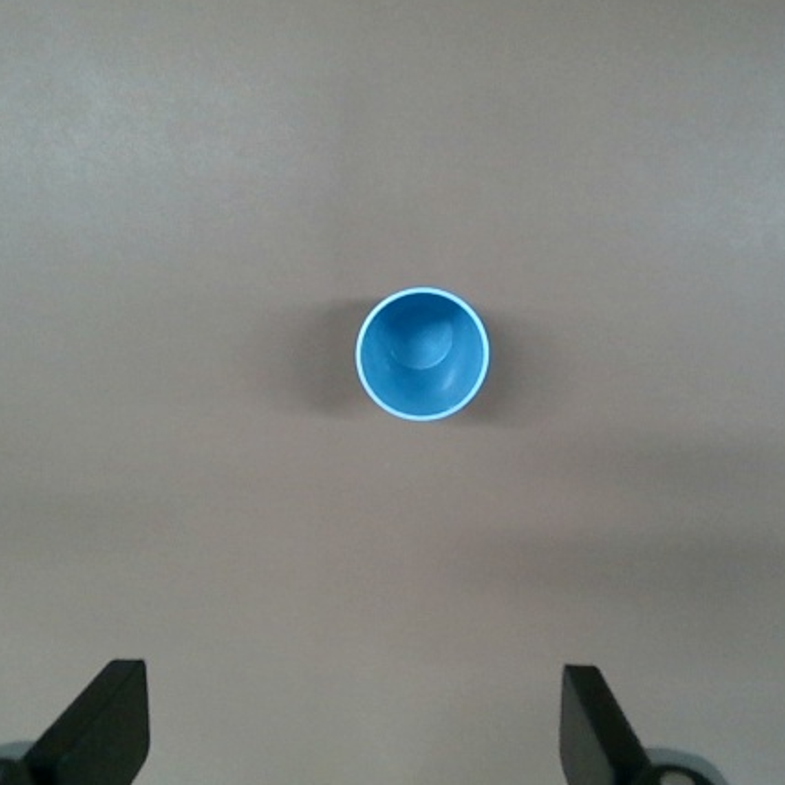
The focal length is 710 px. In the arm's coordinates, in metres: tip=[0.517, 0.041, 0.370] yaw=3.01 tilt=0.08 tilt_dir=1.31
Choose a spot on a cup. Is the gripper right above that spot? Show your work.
Cup: at (423, 354)
Spot straight below the gripper: (392, 404)
Offset right in the image: about 0.023 m
Offset up in the image: about 0.037 m
Image right, in the arm's axes = (cos(yaw), sin(yaw)) = (cos(3.01), sin(3.01)) = (-0.991, 0.131)
Image up, in the arm's axes = (-sin(yaw), cos(yaw)) = (-0.131, -0.991)
Move = offset right * image right + offset up * image up = 0.023 * (-0.991, 0.131) + 0.037 * (-0.131, -0.991) = (-0.028, -0.034) m
Goal = tip + move = (0.517, 0.041) + (-0.028, -0.034) = (0.489, 0.007) m
Distance to move = sqrt((-0.028)^2 + (-0.034)^2) = 0.044 m
Lined up (within 0.02 m)? 0.044 >= 0.02, so no
